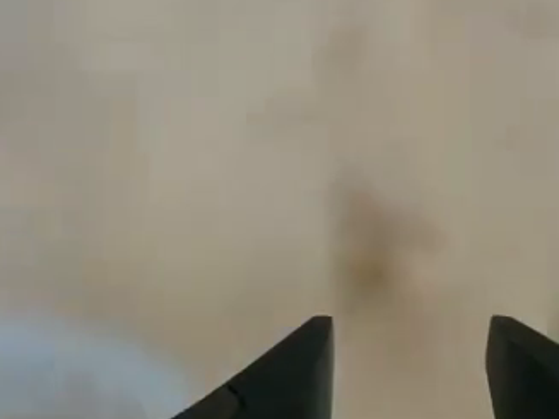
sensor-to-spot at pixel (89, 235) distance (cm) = 23.0
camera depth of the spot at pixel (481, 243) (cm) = 22.6
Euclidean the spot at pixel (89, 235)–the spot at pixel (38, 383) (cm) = 5.9
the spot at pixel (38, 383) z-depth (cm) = 22.0
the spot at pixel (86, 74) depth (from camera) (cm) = 23.5
